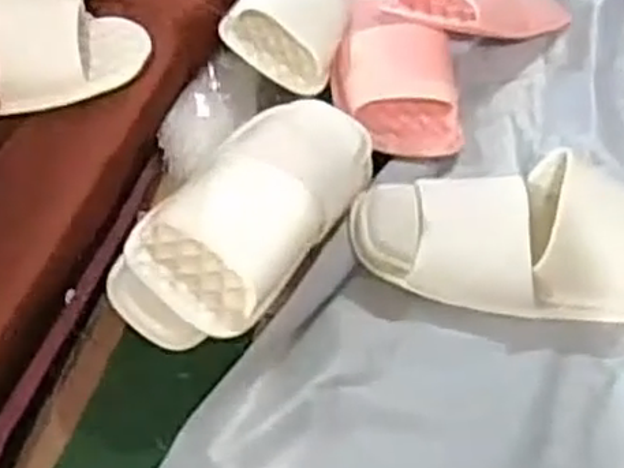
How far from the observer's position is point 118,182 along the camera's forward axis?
59.2cm

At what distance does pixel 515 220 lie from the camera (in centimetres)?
64.4

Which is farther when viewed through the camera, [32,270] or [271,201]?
[271,201]

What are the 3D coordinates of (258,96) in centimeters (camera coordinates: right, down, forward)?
(-4.3, -11.0, 72.8)

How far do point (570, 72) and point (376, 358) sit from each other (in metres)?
0.384

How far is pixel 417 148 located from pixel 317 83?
97 mm

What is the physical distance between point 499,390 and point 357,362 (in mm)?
92

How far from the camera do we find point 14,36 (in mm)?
586

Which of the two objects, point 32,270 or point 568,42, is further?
point 568,42

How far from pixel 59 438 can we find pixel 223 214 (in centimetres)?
16.9

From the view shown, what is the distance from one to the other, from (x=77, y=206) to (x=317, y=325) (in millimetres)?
176

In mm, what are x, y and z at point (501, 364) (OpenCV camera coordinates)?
(123, 85, 609)

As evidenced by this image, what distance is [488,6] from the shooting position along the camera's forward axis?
807 millimetres

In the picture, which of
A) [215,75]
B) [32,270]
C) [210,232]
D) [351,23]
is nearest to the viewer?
[32,270]

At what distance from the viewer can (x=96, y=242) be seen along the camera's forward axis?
573 mm

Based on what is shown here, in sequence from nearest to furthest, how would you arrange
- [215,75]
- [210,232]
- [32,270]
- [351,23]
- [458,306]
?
[32,270] → [210,232] → [458,306] → [215,75] → [351,23]

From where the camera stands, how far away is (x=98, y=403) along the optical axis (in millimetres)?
569

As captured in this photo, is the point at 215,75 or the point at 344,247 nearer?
the point at 344,247

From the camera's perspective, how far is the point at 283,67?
0.734 meters

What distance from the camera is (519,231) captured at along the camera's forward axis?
0.639 m

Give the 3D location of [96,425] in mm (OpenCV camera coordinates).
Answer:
(-133, 118, 561)

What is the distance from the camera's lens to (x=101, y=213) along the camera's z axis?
1.882 ft
